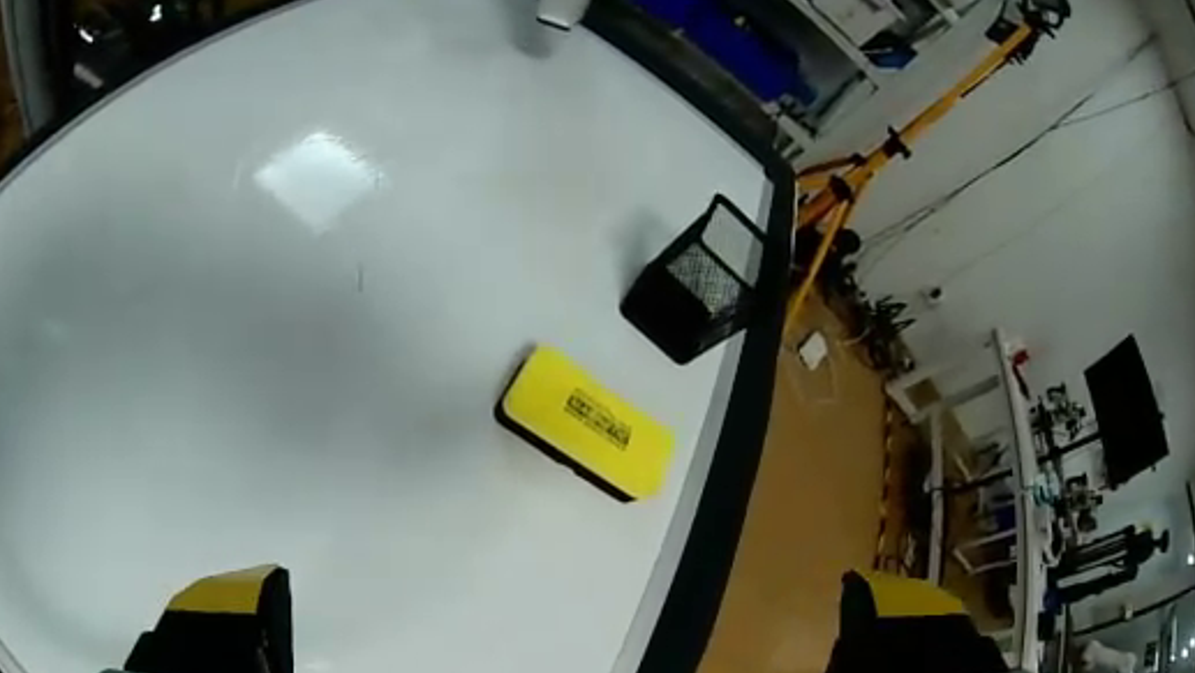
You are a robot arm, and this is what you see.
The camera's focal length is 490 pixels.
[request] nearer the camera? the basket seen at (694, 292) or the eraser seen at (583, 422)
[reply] the eraser
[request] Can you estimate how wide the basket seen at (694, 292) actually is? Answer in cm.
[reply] ~7.7cm
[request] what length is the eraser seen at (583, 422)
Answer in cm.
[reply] ~11.2cm
